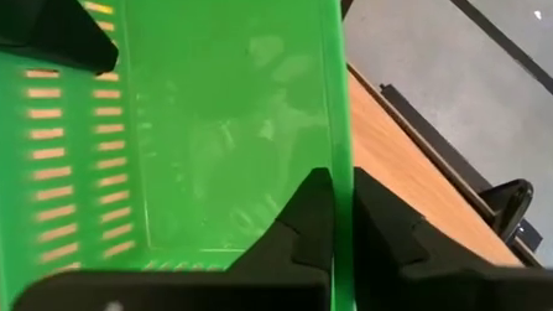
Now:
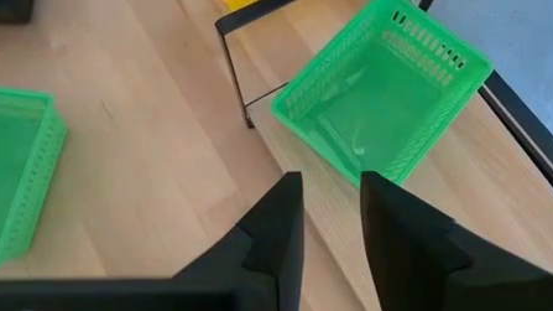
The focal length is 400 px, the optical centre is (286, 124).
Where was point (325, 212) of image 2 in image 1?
hidden
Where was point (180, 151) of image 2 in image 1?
hidden
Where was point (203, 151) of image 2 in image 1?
hidden
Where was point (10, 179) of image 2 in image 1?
out of view
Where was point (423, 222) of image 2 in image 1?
on the gripper
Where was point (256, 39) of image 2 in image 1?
hidden
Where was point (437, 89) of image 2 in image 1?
hidden
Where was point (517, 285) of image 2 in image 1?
on the gripper
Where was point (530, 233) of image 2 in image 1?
hidden
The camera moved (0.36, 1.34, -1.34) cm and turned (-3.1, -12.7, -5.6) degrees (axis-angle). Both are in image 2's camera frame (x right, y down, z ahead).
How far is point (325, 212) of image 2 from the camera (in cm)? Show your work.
Same point in image 1: hidden, so can't triangulate
Depth by eye ≈ 34.0 cm
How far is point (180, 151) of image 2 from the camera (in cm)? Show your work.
Same point in image 1: hidden, so can't triangulate
Depth by eye ≈ 39.4 cm
